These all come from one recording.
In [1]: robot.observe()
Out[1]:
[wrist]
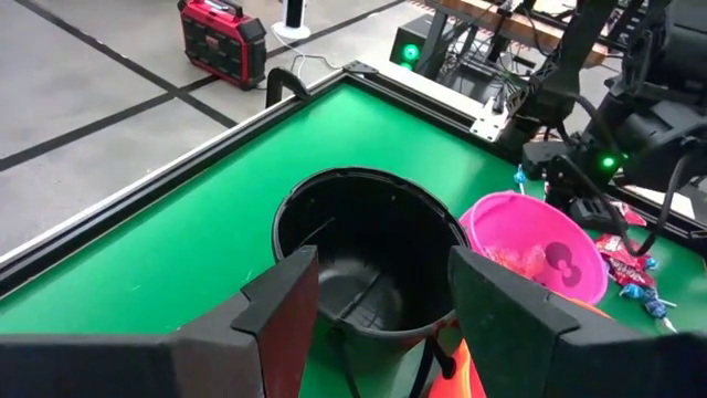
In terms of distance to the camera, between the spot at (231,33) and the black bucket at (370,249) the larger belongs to the spot at (231,33).
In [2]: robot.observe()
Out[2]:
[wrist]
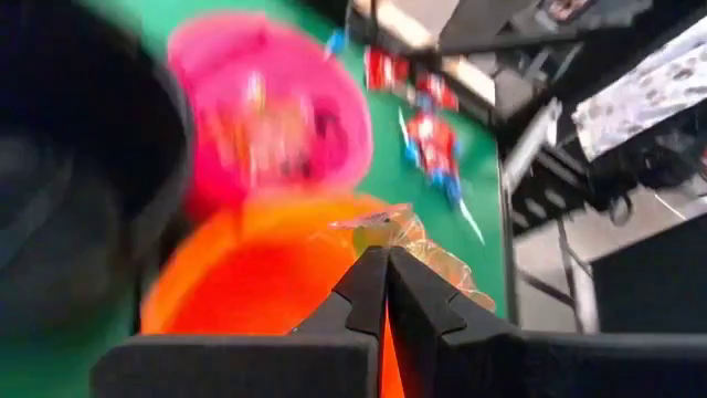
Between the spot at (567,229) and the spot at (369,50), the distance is 88 inches.
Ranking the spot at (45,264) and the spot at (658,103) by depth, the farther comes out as the spot at (658,103).
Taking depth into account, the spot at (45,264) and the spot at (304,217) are 7 inches apart.
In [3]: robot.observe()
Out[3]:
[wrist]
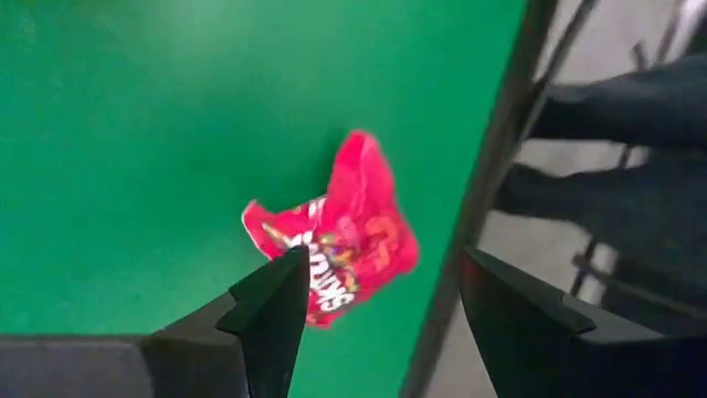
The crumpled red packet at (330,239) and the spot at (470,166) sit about 4 inches from each other.
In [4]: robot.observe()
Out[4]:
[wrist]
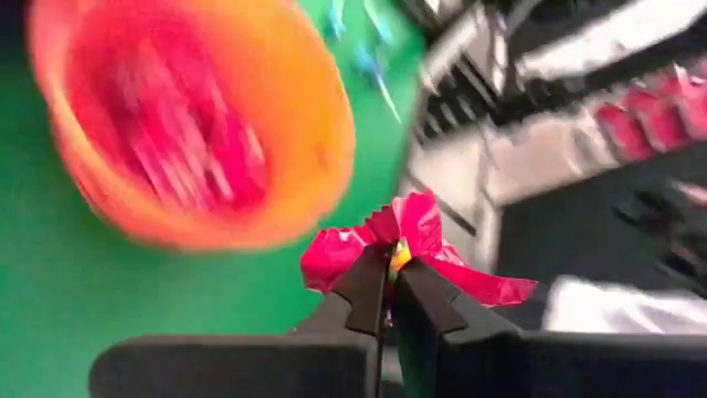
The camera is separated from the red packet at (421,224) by 4 inches.
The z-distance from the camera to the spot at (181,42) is 10 inches.
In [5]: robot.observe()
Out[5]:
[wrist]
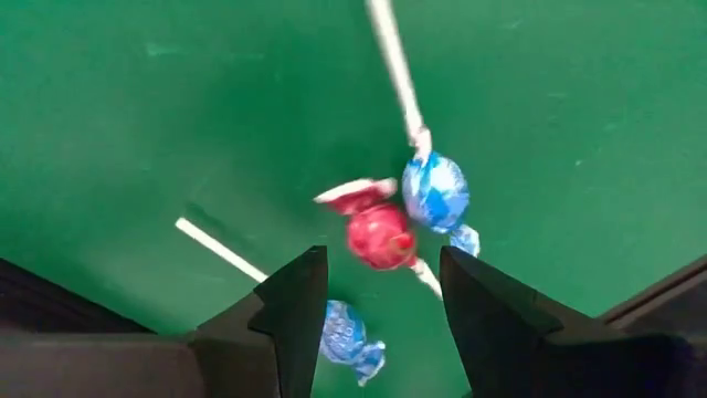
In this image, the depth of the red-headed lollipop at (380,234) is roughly 4 inches.
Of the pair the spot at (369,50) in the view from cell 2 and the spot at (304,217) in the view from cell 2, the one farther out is the spot at (369,50) in the view from cell 2.
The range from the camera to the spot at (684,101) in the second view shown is 82 inches.
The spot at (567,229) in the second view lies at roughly 90 inches from the camera.
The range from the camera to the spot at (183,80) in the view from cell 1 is 86 inches.
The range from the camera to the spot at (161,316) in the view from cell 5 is 5 inches.
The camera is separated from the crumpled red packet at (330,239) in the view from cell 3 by 6 inches.
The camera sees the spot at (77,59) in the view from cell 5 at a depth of 3 inches.
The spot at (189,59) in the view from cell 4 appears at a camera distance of 11 inches.
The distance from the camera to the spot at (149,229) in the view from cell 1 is 17 inches.
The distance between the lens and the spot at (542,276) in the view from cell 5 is 6 inches.
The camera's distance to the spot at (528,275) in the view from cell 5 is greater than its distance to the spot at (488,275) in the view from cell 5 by 3 inches.
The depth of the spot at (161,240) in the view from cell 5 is 5 inches.
